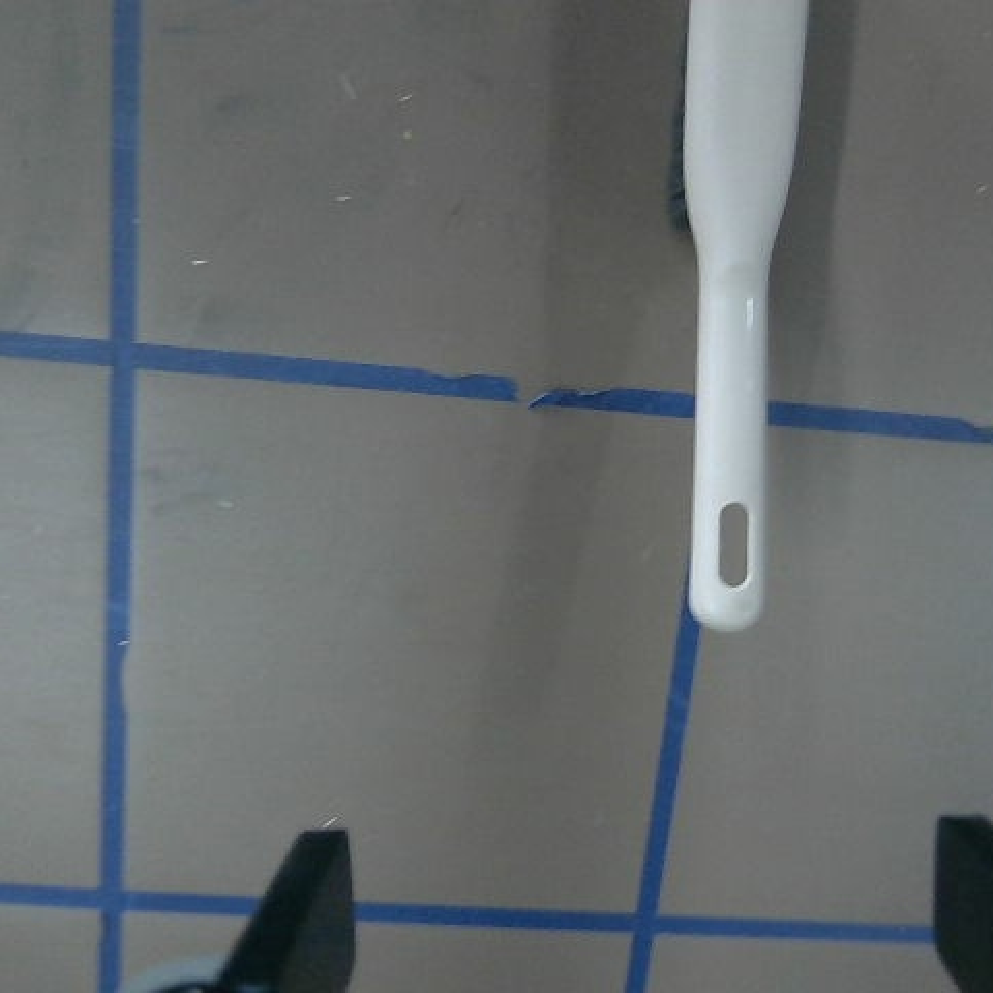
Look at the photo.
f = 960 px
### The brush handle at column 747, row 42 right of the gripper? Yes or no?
yes

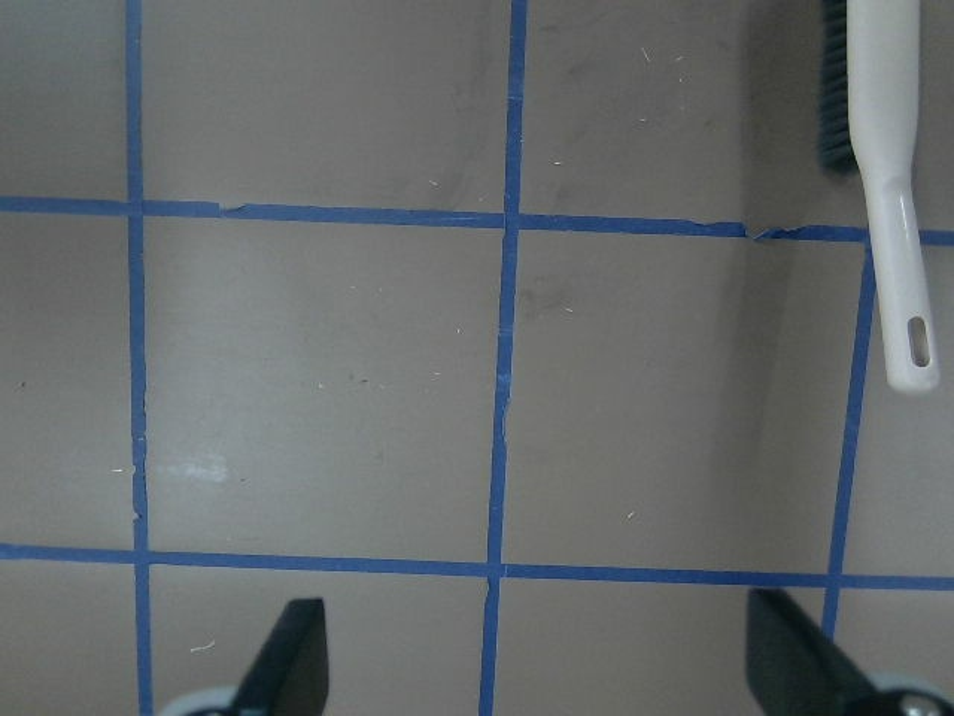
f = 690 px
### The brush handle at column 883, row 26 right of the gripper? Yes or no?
yes

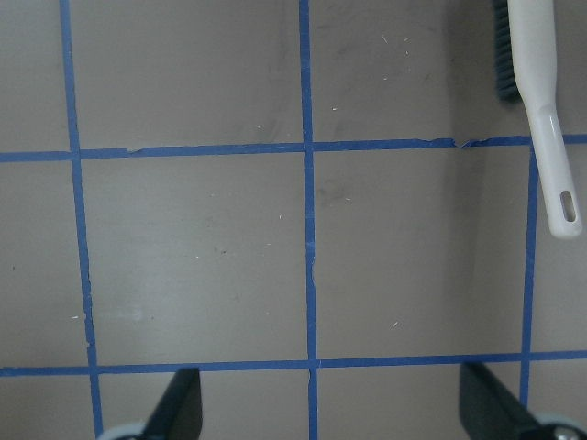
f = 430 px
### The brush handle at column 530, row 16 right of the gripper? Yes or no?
yes

